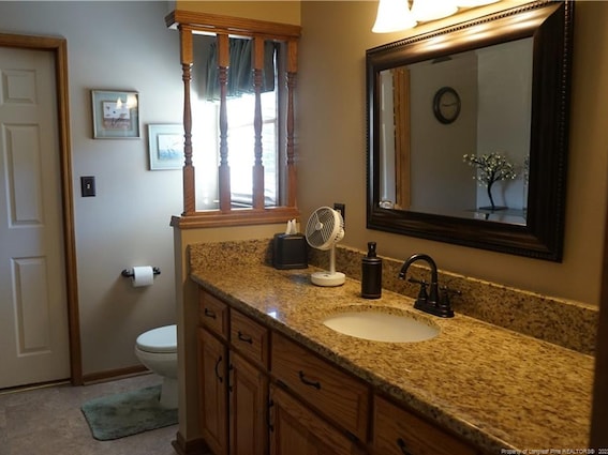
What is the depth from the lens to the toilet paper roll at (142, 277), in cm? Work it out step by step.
Edges: (133, 276), (154, 276)
Physical size across the line of sight ~ 13.1 cm
Apparent size = 154 - 133 = 21 px
Focal length ~ 530 px
Depth = focal length * physical size / apparent size = 530 * 13.1 / 21 = 330.6 cm
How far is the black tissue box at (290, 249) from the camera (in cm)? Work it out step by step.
Edges: (290, 233), (290, 269)
Physical size across the line of sight ~ 16.3 cm
Apparent size = 269 - 233 = 36 px
Depth = focal length * physical size / apparent size = 530 * 16.3 / 36 = 240.0 cm
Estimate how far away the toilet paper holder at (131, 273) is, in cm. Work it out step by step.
Edges: (120, 273), (160, 270)
Physical size across the line of sight ~ 25.3 cm
Apparent size = sqrt((160 - 120)**2 + (273 - 270)**2) = 40 px
Depth = focal length * physical size / apparent size = 530 * 25.3 / 40 = 335.2 cm
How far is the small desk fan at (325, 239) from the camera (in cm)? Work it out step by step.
Edges: (324, 206), (326, 286)
Physical size across the line of sight ~ 31.9 cm
Apparent size = sqrt((326 - 324)**2 + (286 - 206)**2) = 80 px
Depth = focal length * physical size / apparent size = 530 * 31.9 / 80 = 211.3 cm
